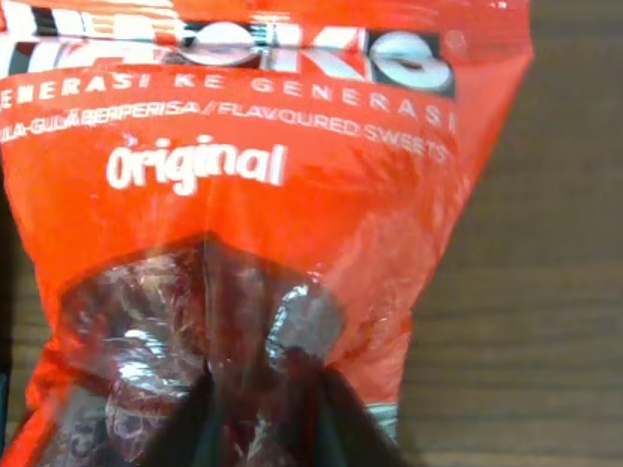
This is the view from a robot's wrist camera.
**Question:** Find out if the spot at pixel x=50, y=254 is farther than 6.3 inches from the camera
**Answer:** nope

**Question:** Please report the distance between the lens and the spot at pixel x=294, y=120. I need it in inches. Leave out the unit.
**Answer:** 3

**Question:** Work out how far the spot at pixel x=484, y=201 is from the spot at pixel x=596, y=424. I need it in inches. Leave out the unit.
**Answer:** 2

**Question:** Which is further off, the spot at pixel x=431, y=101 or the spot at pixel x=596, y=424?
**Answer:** spot at pixel x=596, y=424

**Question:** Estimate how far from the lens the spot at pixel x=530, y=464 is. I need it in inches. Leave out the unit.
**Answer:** 5

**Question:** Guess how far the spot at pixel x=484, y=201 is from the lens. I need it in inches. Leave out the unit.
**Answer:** 5

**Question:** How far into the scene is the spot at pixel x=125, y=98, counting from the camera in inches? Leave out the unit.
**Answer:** 3

